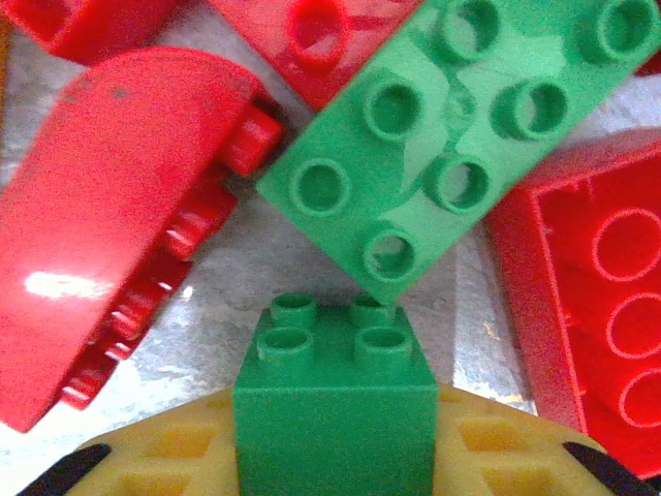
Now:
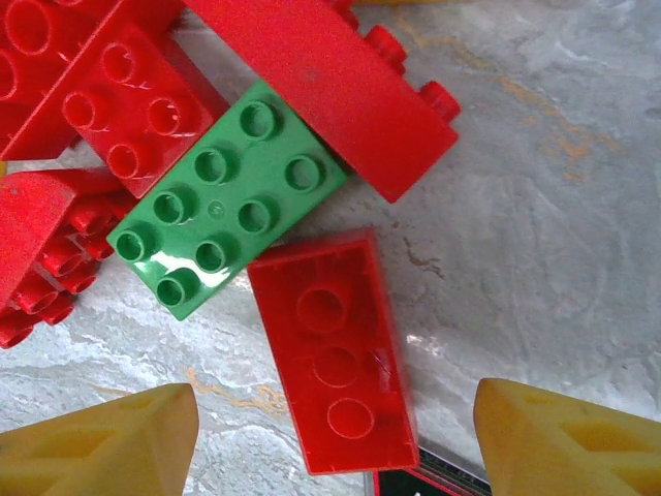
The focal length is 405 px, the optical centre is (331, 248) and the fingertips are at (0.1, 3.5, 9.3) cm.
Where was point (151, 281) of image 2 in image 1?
[354, 244]
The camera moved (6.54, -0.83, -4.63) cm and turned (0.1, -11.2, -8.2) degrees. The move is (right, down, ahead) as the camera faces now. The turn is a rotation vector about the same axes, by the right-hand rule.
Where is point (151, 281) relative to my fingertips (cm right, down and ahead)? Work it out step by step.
Same point in image 1: (354, 244)
Lens distortion: small
Corrected for the turn = (354, 244) rotated by (-0.1, 11.2, 8.2) degrees = (435, 254)
Disparity in x = 435 - 151 = 284 px
Pixels from centre = 435 - 331 = 104 px
Depth = (focal length × move right - pixels from centre × move ahead) / disparity = (405 × 6.54 - 104 × (-4.63)) / 284 = (2648.7 - (-481.52)) / 284 = 3130.22 / 284 = 11.0 cm
Right of the camera = (x - centre x) × depth / focal length = (151 - 331) × 11.0 / 405 = -4.9 cm
Down from the camera = (y - centre y) × depth / focal length = (281 - 248) × 11.0 / 405 = 0.9 cm
From the fingertips = (right, down, depth) - fingertips = (-4.9, 0.9, 11.0) - (0.1, 3.5, 9.3) = (-5.0, -2.6, 1.7) cm
Between the fingers? no
